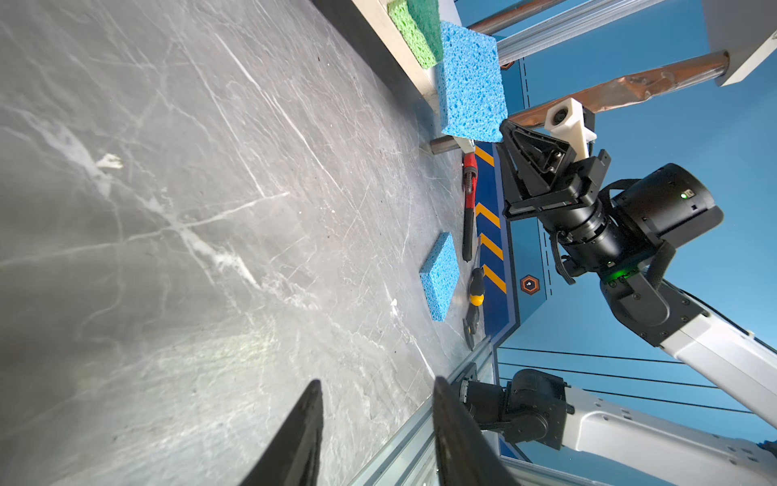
The displacement from the fingertips to the blue sponge at x=473, y=107 in the end-effector frame is 9.7 cm right, 7.5 cm up and 24.7 cm forward.
The scene depth at the green sponge at x=414, y=15 is 20.2 cm.
Seen from the wrist camera, the green sponge at x=414, y=15 is offset from the fingertips by 2.6 cm right.
In the camera picture, the vertical way to aim at the green sponge at x=414, y=15 is up.
